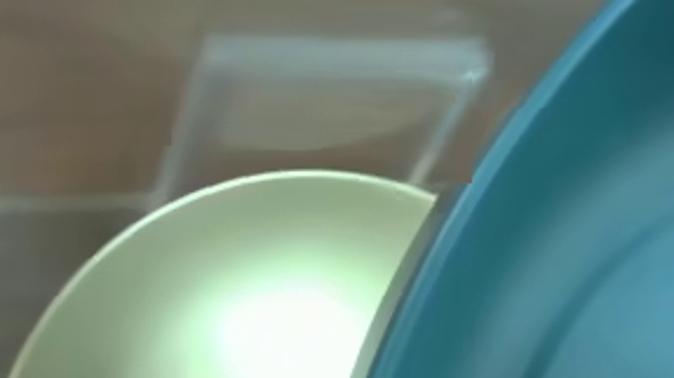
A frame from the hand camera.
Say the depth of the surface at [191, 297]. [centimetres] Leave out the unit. 23.4
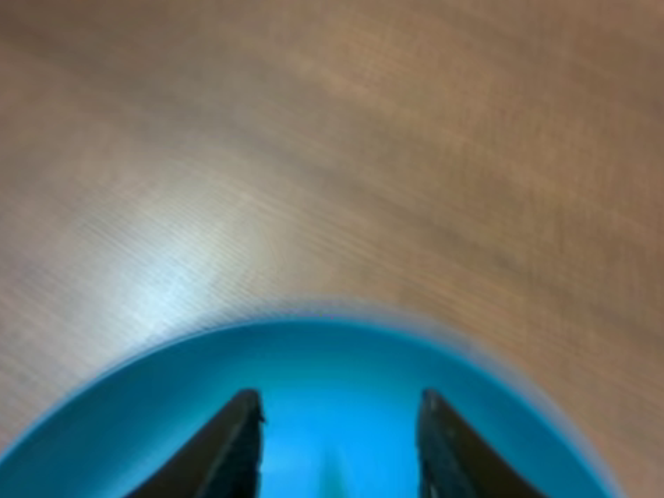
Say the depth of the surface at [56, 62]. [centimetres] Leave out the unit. 23.5
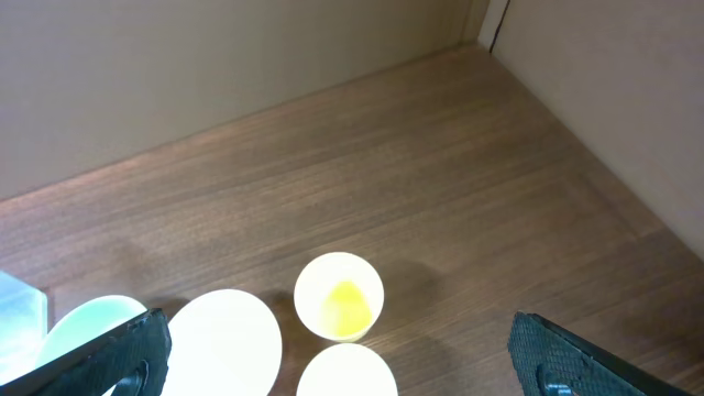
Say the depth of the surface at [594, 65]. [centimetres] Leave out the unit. 43.9
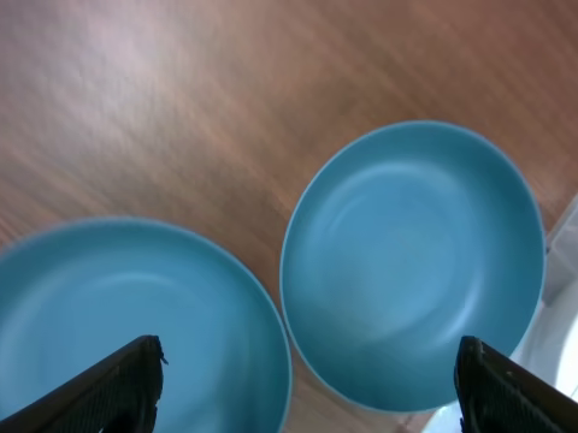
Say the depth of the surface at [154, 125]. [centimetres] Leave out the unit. 26.4
